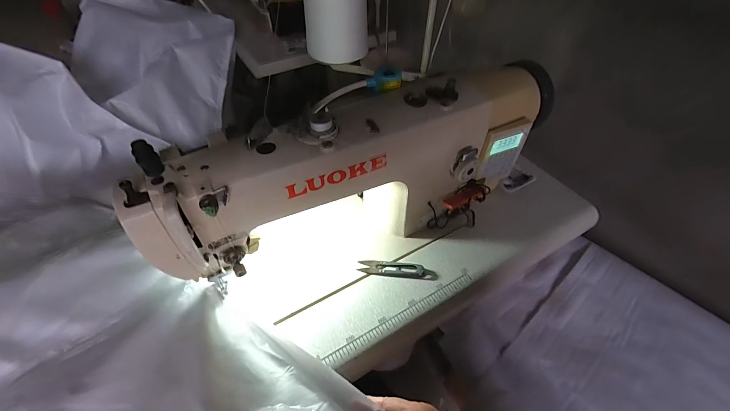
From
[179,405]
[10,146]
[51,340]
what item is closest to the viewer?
[179,405]

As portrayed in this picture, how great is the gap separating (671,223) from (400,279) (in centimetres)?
63.9

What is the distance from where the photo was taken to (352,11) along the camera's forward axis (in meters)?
0.70

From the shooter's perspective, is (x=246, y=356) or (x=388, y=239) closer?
(x=246, y=356)

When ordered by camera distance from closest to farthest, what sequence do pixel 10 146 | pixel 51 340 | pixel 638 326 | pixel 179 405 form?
pixel 179 405 → pixel 51 340 → pixel 638 326 → pixel 10 146

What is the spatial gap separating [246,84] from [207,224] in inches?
53.78

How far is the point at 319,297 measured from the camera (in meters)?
0.47

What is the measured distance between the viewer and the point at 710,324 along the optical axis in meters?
0.64

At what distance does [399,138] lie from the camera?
385 mm

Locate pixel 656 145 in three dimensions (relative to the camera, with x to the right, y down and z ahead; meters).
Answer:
(0.496, -0.102, 0.545)

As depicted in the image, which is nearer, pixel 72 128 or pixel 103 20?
pixel 72 128

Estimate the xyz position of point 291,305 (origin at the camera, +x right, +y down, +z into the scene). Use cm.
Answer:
(-10.6, 14.4, 46.0)

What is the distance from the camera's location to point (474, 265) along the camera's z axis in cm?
51.0

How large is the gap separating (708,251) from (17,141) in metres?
1.54

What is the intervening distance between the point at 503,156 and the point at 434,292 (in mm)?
241

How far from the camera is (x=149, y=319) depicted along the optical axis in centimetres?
43.3

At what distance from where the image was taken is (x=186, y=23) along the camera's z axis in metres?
1.01

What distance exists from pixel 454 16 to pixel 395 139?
45.5cm

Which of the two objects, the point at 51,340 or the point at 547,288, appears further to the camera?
the point at 547,288

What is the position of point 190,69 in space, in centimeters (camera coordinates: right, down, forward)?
(-51.3, -39.8, 94.0)

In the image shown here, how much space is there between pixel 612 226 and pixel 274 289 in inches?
37.07

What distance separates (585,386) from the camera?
58.8 cm

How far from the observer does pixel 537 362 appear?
2.028 ft
